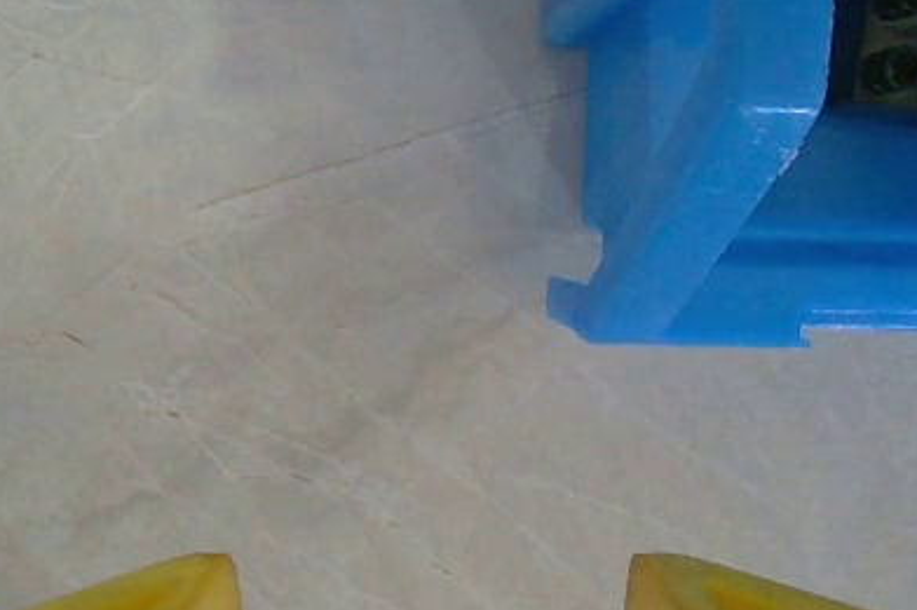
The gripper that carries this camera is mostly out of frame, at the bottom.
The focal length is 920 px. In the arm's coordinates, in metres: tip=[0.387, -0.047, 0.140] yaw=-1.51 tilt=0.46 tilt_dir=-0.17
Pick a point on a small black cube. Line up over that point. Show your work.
Small black cube: pixel (915, 52)
Going straight down, the gripper lands at: (371, 405)
Gap right in the picture ≈ 0.113 m
Gap up in the picture ≈ 0.076 m
Picture right, in the arm's axes = (cos(yaw), sin(yaw)) = (cos(-1.51), sin(-1.51)) = (0.061, -0.998)
Picture up, in the arm's axes = (-sin(yaw), cos(yaw)) = (0.998, 0.061)
Move = gap right × picture right + gap up × picture up = 0.113 × (0.061, -0.998) + 0.076 × (0.998, 0.061) = (0.083, -0.108) m
Goal = tip + move = (0.387, -0.047) + (0.083, -0.108) = (0.470, -0.155) m
Distance to move = √(0.083² + (-0.108)²) = 0.136 m
Already lined up (within 0.02 m)? 0.136 ≥ 0.02, so no
